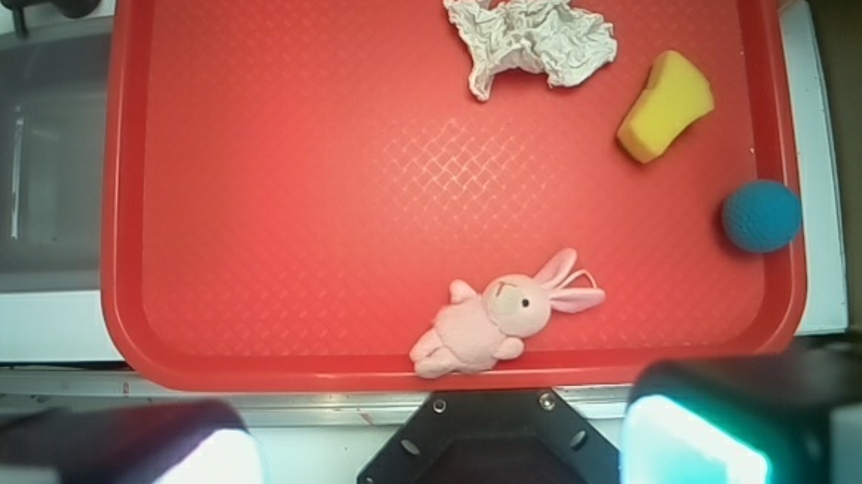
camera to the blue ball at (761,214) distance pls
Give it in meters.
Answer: ~0.253 m.
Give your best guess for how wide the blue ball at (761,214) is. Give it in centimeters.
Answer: ~3.9 cm.
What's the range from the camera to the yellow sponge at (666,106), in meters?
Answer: ~0.264 m.
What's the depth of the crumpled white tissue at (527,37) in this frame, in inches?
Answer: ~10.3 in.
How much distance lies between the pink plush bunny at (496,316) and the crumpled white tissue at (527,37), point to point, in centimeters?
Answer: ~15.1 cm.
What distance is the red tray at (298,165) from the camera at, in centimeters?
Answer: ~28.3 cm.
